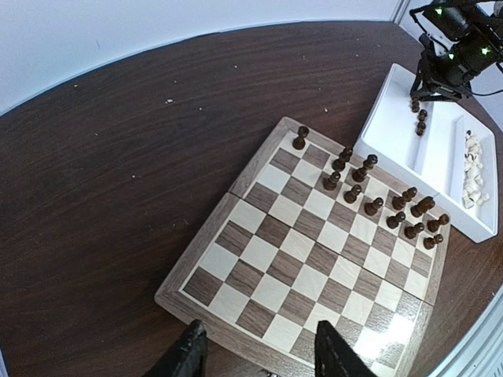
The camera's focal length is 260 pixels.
1. would 30 centimetres of forward travel leave the gripper short of the board seen at x=274, y=290
Write 1 for yes and 0 for no.
0
2. which way to nudge the arm for the board seen at x=274, y=290, left or right
Answer in a sentence.
From the hand's current position, the board seen at x=274, y=290 is to the right.
